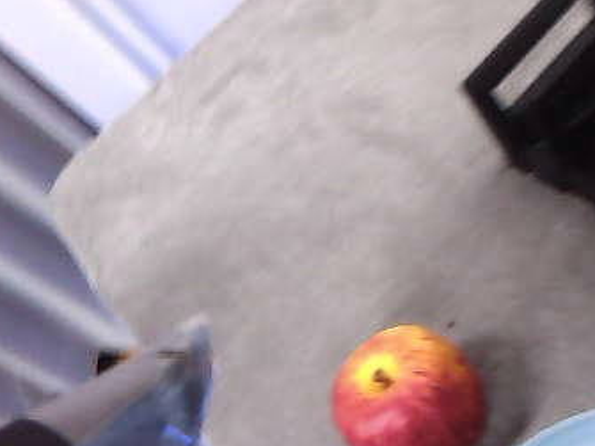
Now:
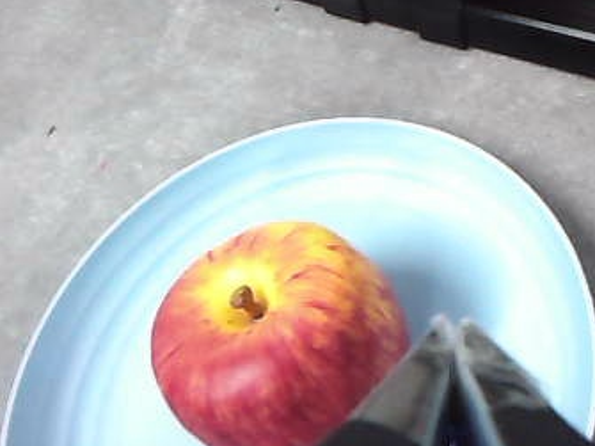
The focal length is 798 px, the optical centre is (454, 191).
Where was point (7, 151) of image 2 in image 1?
hidden
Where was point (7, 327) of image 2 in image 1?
out of view
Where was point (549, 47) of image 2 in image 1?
out of view
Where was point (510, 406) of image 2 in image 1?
on the gripper
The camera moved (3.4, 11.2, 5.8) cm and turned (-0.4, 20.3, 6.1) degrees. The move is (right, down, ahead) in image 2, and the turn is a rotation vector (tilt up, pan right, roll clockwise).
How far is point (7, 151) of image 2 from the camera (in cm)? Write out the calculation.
In image 1: hidden, so can't triangulate
Depth: about 37.8 cm
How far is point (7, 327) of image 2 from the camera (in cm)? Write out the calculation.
In image 1: out of view, so can't triangulate
Depth: about 32.3 cm
